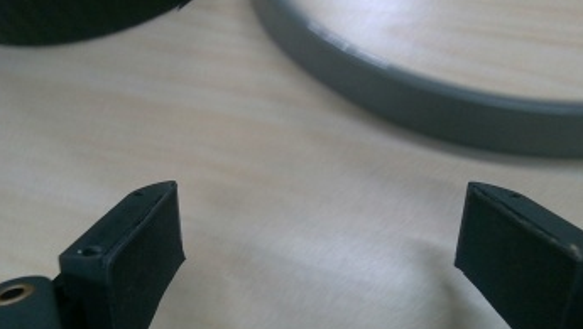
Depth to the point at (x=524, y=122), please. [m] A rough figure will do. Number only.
0.12
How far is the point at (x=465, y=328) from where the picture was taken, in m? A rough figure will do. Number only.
0.11
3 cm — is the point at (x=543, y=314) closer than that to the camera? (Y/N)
N
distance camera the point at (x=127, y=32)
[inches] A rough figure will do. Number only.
7
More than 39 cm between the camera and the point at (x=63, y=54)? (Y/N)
N
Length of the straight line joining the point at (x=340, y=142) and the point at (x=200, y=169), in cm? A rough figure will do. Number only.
5
